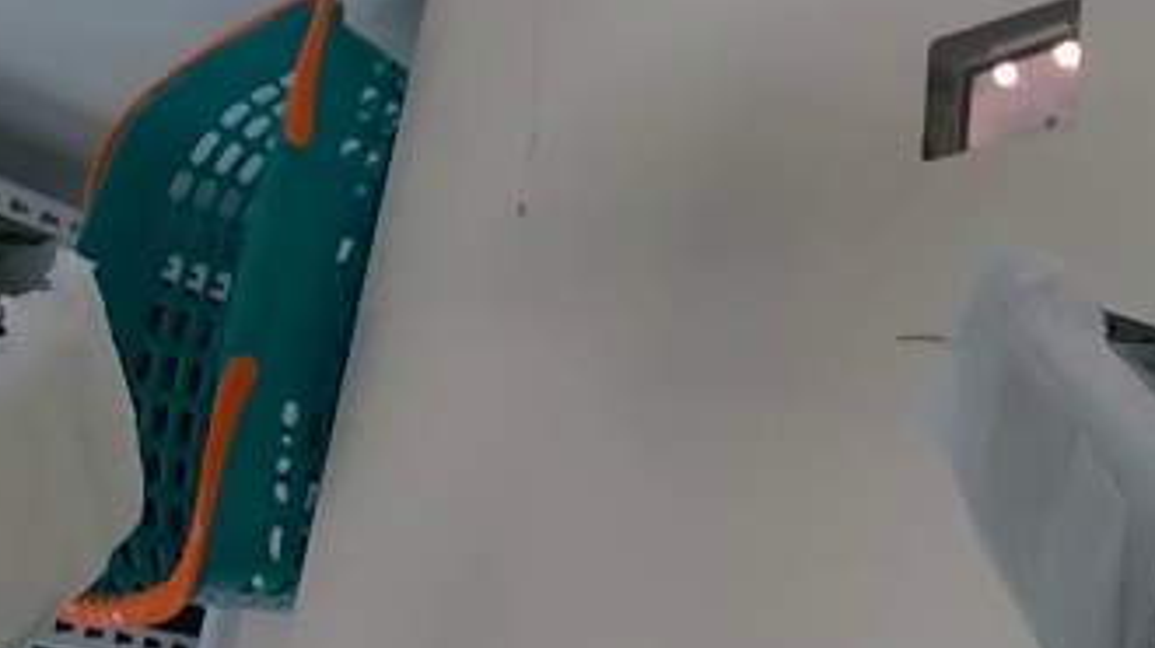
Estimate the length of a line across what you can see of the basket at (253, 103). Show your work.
Real size ~ 37.7 cm
Opposite edges: (142, 625), (274, 8)
Size in the image = sqrt((274 - 142)**2 + (625 - 8)**2) = 631 px
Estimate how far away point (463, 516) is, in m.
0.632
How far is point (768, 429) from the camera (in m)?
0.516
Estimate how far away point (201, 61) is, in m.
0.913
